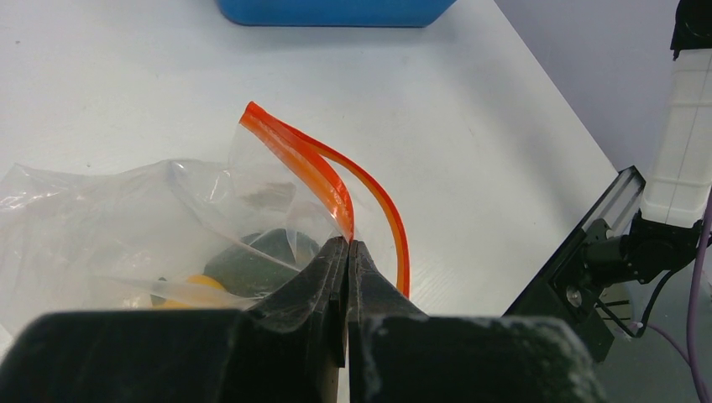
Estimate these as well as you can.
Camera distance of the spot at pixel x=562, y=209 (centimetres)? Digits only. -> 56.6
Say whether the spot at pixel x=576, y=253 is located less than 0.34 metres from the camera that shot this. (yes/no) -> No
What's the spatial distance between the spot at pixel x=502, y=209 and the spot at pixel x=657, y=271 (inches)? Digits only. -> 7.9
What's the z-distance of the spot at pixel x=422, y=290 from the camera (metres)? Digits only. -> 0.399
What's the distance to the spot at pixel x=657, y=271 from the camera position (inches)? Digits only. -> 17.9
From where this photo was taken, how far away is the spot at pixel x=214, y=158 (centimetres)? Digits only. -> 35.0
